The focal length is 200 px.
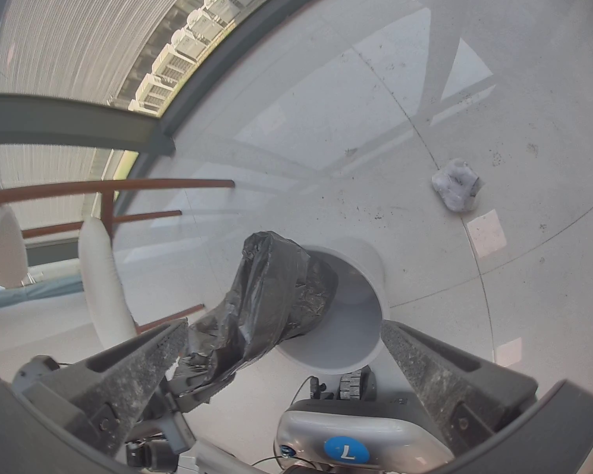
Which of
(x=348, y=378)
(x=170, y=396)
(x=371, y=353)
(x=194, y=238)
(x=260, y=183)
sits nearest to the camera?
(x=170, y=396)

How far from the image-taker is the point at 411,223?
432mm

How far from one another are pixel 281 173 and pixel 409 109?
365 mm

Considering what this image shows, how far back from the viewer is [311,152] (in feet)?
1.66

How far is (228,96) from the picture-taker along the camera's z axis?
585 millimetres

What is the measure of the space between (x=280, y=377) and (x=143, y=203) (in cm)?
109.4

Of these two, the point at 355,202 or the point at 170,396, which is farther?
the point at 355,202

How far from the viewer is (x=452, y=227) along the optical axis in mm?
391

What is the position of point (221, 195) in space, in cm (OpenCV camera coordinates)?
(-25.9, -14.2, 66.6)

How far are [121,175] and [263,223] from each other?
38.85 inches

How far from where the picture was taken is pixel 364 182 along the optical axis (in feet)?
1.52

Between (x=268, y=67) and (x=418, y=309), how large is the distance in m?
0.81

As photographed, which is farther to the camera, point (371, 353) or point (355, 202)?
point (355, 202)

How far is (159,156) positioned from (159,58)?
474mm

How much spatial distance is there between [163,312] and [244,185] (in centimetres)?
97.5

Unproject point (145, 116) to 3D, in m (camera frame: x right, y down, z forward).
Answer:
(-0.646, -0.511, 0.646)

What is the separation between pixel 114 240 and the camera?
1.27m

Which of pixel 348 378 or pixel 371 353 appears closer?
pixel 371 353

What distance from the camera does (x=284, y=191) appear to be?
55.9 cm

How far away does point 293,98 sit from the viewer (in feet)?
1.62

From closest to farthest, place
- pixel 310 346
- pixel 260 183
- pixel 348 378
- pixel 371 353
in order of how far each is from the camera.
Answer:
pixel 371 353 < pixel 310 346 < pixel 348 378 < pixel 260 183

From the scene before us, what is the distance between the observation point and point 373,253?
0.48m

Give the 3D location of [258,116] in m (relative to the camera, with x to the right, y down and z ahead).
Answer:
(-0.113, -0.367, 0.552)
